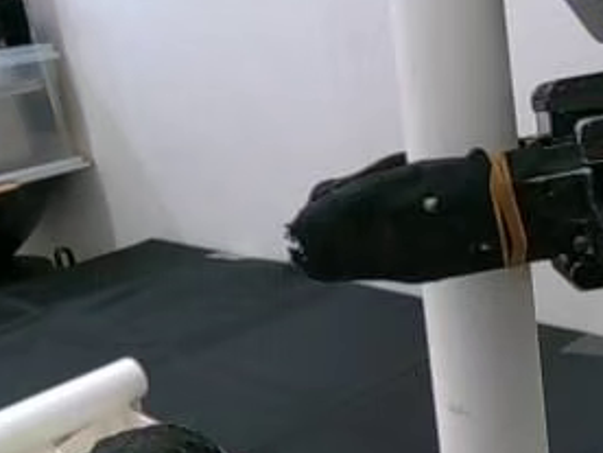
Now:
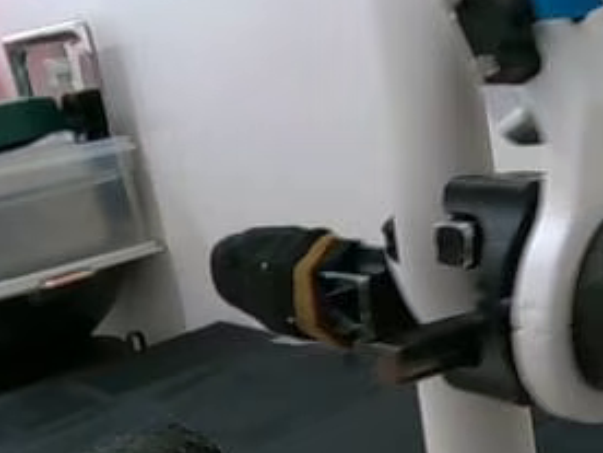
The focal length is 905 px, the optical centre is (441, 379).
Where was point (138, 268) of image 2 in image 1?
[65, 183]
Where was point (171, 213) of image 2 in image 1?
[99, 126]
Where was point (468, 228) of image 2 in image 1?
moved
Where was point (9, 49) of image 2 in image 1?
out of view
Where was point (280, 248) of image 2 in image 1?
moved
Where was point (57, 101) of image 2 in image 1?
out of view
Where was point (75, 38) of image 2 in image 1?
out of view
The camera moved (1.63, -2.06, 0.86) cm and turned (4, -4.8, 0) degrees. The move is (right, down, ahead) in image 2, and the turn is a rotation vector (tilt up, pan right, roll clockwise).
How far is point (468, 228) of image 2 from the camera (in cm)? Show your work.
Match in image 1: it moved, so can't triangulate
Estimated depth: about 21.4 cm
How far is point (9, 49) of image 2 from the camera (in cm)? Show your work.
Match in image 1: out of view, so can't triangulate
Estimated depth: about 118.5 cm
